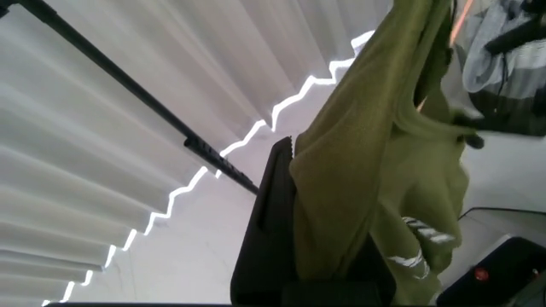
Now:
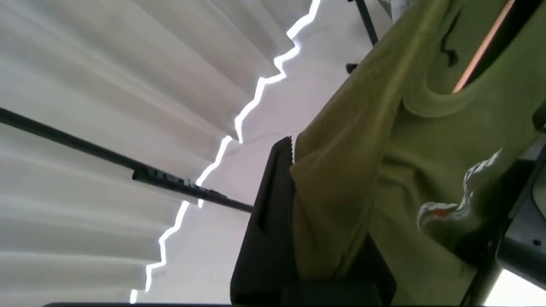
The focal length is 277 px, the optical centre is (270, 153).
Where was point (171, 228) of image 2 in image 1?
[184, 188]
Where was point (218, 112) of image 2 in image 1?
[261, 97]
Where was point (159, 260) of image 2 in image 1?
[165, 212]
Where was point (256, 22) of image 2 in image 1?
[326, 23]
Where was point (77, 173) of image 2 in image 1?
[121, 113]
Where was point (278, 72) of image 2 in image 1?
[330, 76]
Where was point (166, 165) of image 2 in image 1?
[199, 129]
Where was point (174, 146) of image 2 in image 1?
[212, 114]
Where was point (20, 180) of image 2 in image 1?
[74, 104]
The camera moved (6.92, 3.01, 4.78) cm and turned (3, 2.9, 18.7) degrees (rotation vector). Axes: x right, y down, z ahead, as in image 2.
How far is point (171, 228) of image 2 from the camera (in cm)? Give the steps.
Same point in image 1: (184, 188)
Lens distortion: small
Corrected for the turn = (184, 188) rotated by (-3, -2.9, -18.7) degrees = (186, 232)
Parallax in x = 186 - 171 = 15 px
Pixels from centre = 186 - 270 = -84 px
Depth = (focal length · move right - pixels from centre · move ahead) / parallax = (277 · 6.92 - (-84) · 4.78) / 15 = (1916.84 - (-401.52)) / 15 = 2318.36 / 15 = 154.6 cm
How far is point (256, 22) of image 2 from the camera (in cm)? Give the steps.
Same point in image 1: (326, 23)
Lens distortion: small
Corrected for the turn = (326, 23) rotated by (-3, -2.9, -18.7) degrees = (270, 32)
Parallax in x = 270 - 256 = 14 px
Pixels from centre = 270 - 270 = 0 px
Depth = (focal length · move right - pixels from centre · move ahead) / parallax = (277 · 6.92 - 0 · 4.78) / 14 = (1916.84 - 0) / 14 = 1916.84 / 14 = 136.9 cm
